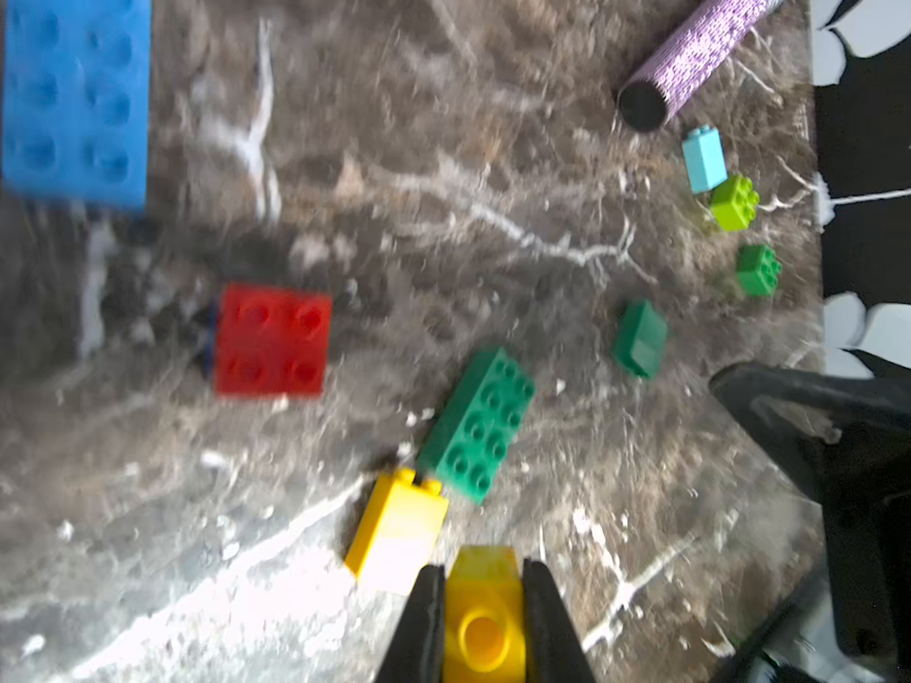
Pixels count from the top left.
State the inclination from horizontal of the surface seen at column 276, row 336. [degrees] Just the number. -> 3
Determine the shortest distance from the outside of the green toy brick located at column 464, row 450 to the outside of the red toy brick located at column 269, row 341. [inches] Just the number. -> 3
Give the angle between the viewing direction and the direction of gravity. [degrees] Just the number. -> 34
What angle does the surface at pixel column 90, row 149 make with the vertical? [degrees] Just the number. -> 86
